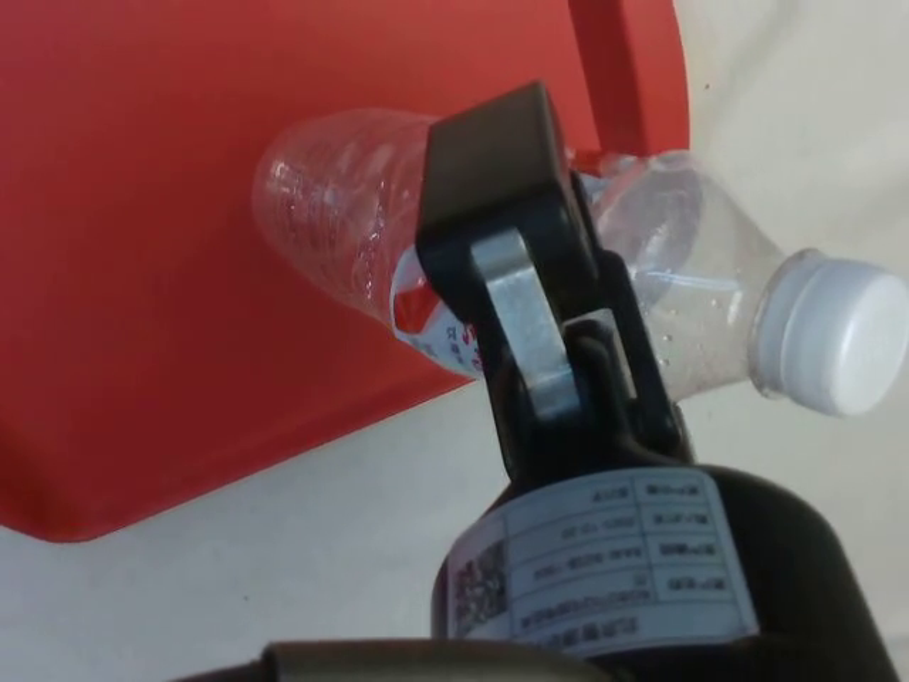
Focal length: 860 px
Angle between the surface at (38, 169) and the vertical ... 90 deg
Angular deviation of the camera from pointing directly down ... 34 deg
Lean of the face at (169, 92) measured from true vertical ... 89 deg
